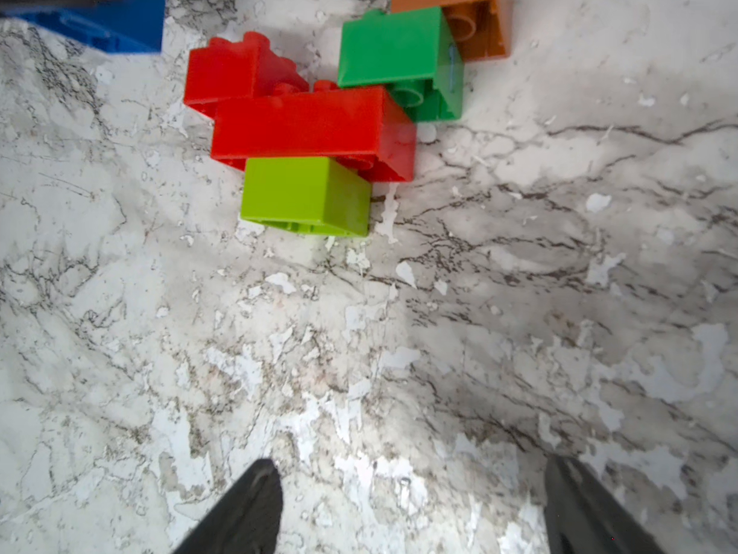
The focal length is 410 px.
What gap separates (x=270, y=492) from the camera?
87 mm

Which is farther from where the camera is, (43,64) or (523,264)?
(43,64)

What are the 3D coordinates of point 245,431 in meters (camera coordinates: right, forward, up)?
(-0.048, 0.170, -0.057)

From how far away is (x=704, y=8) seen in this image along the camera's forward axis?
10.7 cm

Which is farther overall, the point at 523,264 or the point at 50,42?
the point at 50,42

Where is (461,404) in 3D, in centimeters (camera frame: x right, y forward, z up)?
(3.1, 13.4, -3.9)

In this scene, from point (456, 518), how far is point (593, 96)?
0.13 metres

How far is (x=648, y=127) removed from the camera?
4.44 inches

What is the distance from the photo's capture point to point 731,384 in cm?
10.3

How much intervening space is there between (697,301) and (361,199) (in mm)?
106

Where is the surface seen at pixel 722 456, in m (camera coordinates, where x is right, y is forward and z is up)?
(0.095, 0.103, -0.045)

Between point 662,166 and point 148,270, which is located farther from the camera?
point 148,270

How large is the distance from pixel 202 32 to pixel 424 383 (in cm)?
17.8

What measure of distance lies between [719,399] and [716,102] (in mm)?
78

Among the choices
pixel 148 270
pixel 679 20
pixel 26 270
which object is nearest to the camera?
pixel 679 20

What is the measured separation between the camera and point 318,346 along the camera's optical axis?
158mm

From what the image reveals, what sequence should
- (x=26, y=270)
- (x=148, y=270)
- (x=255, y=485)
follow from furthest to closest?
(x=26, y=270) > (x=148, y=270) > (x=255, y=485)

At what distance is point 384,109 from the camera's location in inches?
4.62

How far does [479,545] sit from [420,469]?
27 mm

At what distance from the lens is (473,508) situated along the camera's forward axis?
0.430 ft

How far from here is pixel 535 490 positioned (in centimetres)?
12.3

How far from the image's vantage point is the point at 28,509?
22.5cm

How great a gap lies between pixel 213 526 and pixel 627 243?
121mm
